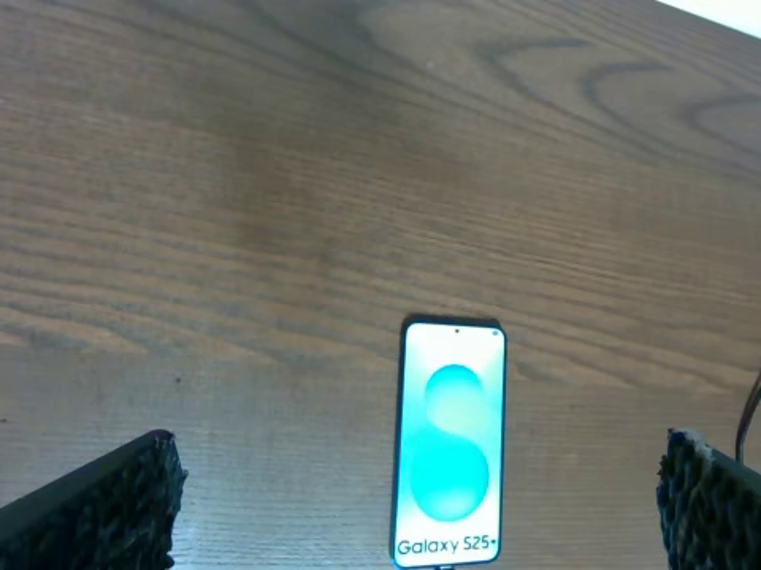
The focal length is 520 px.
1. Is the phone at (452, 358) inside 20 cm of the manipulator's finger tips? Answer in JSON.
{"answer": false}
